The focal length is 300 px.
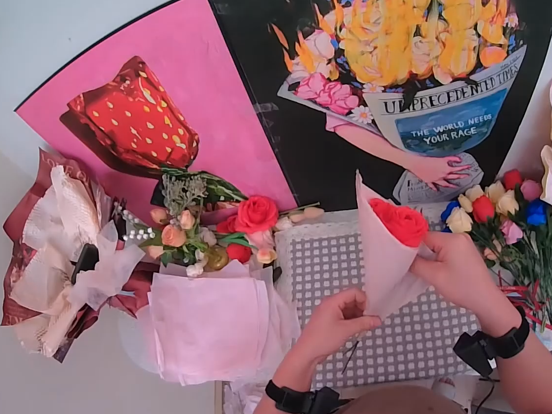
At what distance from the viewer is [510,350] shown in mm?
248

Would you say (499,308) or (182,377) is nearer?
(499,308)

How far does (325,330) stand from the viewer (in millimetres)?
399

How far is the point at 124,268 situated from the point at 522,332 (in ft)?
2.038

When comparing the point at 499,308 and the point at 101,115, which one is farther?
the point at 101,115

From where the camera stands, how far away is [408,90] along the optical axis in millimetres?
401

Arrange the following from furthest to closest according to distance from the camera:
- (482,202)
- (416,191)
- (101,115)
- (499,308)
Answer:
(416,191), (482,202), (101,115), (499,308)

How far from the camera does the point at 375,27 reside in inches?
12.61

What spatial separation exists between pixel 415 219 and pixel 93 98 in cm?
52.4

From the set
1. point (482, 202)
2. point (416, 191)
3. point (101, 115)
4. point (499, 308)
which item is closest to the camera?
point (499, 308)

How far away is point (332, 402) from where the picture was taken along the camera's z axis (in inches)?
14.45

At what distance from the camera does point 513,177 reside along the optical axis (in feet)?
1.670

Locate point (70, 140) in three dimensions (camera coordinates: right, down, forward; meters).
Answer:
(-0.467, -0.169, 0.562)

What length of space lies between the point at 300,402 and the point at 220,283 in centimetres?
34.1

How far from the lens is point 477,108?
39.9 cm

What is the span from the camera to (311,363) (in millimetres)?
388

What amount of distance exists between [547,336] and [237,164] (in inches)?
29.42

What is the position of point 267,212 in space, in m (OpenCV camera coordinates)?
(-0.019, 0.011, 0.665)

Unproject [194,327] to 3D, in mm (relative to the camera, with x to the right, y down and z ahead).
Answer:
(-187, 263, 622)

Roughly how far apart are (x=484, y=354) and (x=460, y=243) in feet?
0.495

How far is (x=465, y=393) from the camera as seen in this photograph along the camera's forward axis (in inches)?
35.94

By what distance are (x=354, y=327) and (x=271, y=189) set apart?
0.352 m
